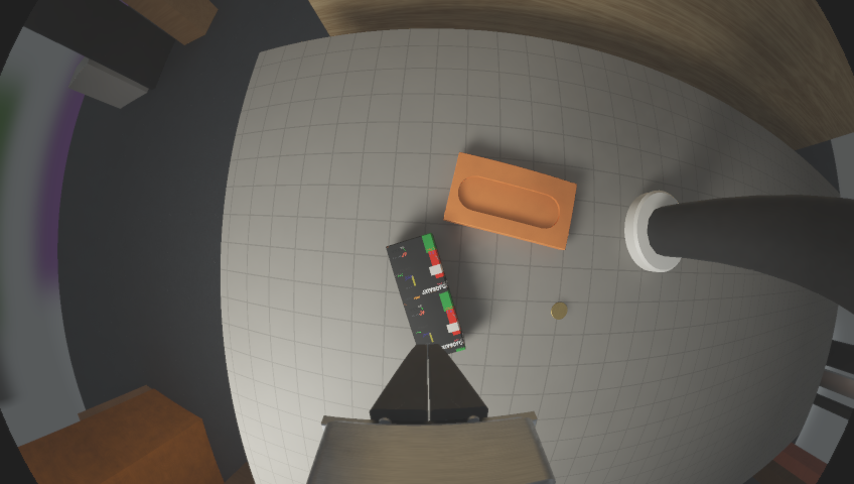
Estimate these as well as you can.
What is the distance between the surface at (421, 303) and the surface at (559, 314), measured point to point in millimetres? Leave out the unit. 140
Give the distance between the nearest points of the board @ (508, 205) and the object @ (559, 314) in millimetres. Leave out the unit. 53
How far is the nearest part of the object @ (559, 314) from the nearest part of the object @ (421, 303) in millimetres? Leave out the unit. 91
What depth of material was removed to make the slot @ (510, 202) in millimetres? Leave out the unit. 4
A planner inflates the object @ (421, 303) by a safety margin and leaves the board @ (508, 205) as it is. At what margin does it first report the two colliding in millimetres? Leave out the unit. 16
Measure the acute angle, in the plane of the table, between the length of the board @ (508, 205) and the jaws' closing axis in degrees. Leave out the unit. 15
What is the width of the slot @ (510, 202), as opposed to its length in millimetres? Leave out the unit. 33
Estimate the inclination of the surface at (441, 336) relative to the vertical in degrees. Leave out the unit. 90
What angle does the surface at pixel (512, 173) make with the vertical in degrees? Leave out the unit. 90
